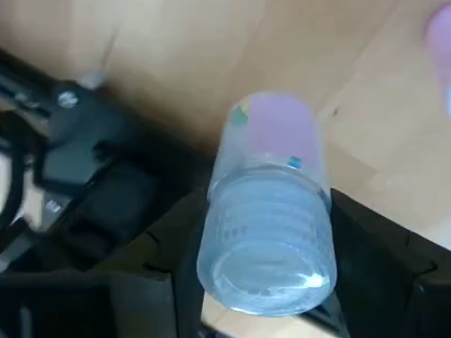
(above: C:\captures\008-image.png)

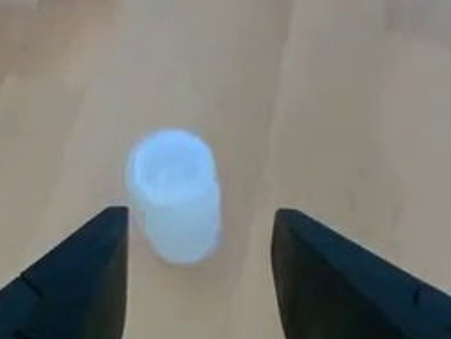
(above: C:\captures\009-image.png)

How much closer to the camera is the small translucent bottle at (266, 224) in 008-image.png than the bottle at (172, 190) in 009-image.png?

119 millimeters.

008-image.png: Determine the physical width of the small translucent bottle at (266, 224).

31 millimeters.

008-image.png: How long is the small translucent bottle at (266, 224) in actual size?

66 millimeters.

